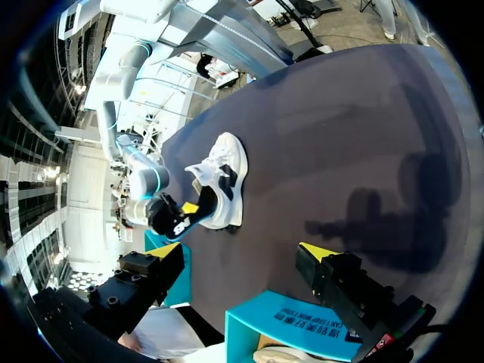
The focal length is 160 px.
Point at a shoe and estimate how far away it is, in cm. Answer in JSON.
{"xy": [222, 172], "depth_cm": 42.5}
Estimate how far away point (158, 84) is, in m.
2.832
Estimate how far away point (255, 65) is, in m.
0.670
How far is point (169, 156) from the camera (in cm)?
98.9
